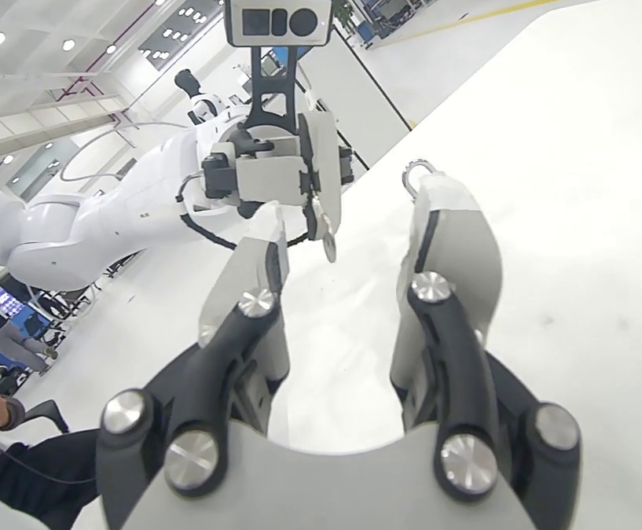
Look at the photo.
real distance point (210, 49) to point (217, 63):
9.4 inches
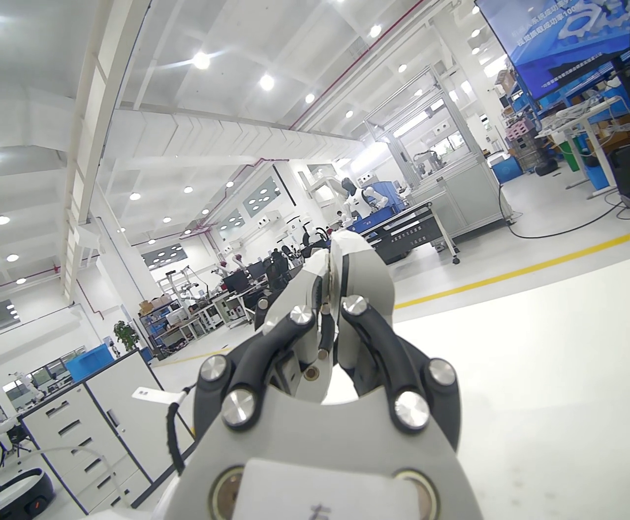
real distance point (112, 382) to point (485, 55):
317.6 inches
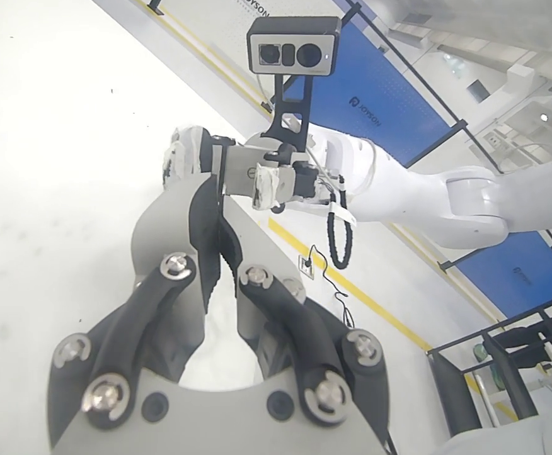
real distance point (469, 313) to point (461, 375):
54.0 inches
